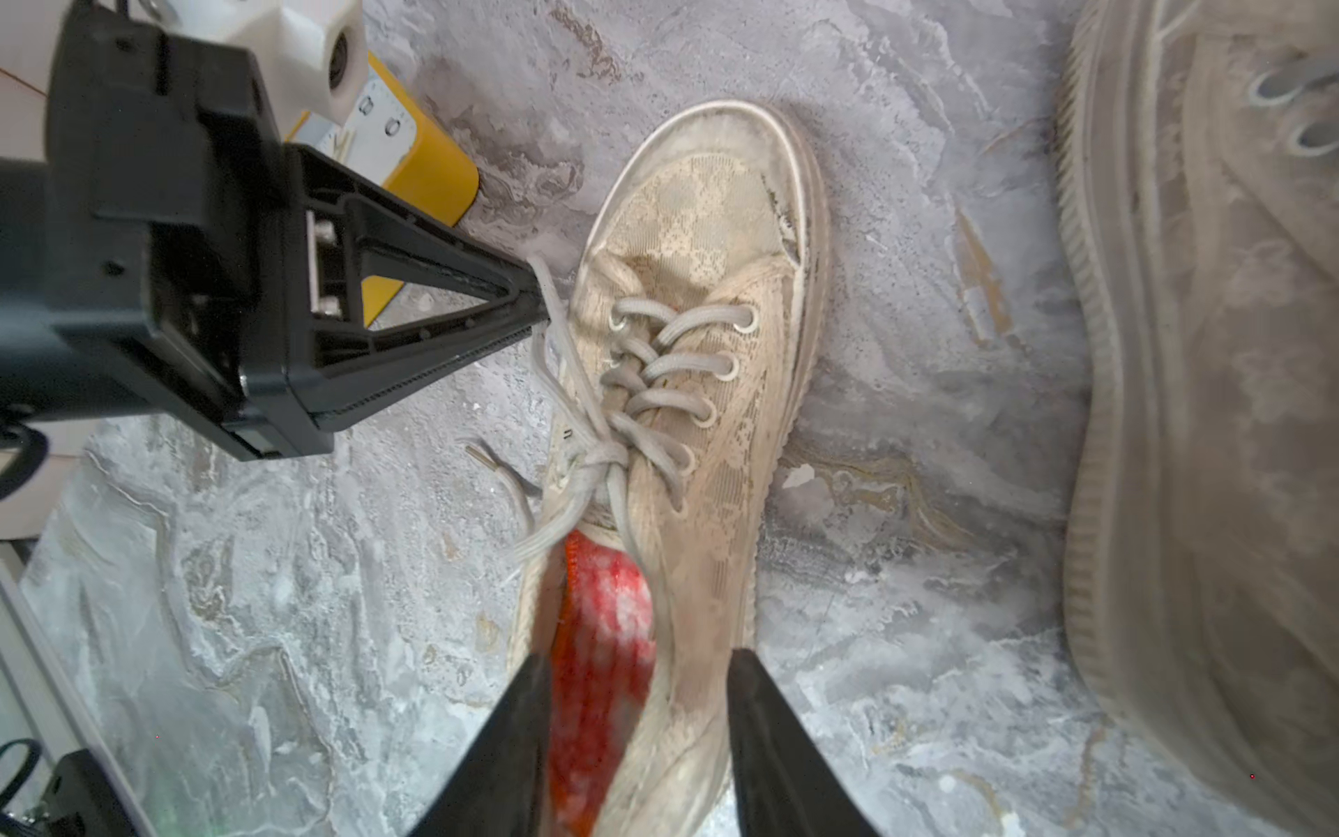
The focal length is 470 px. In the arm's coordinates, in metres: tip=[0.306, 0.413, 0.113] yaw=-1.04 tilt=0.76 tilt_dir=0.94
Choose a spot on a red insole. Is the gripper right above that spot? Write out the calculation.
Red insole: pixel (602, 637)
Where the gripper would land: (680, 650)
Offset right in the picture ≈ -0.029 m
Offset up in the picture ≈ -0.003 m
Picture right, in the arm's axes = (cos(yaw), sin(yaw)) = (cos(-1.04), sin(-1.04)) = (0.506, -0.862)
Picture up, in the arm's axes = (-sin(yaw), cos(yaw)) = (0.862, 0.506)
Move = offset right * picture right + offset up * picture up = -0.029 * (0.506, -0.862) + (-0.003) * (0.862, 0.506) = (-0.017, 0.023) m
Target = tip + move = (0.306, 0.413) + (-0.017, 0.023) = (0.289, 0.436) m
Distance to move = sqrt((-0.017)^2 + 0.023^2) = 0.029 m
Lined up (within 0.02 m)? 0.029 >= 0.02, so no
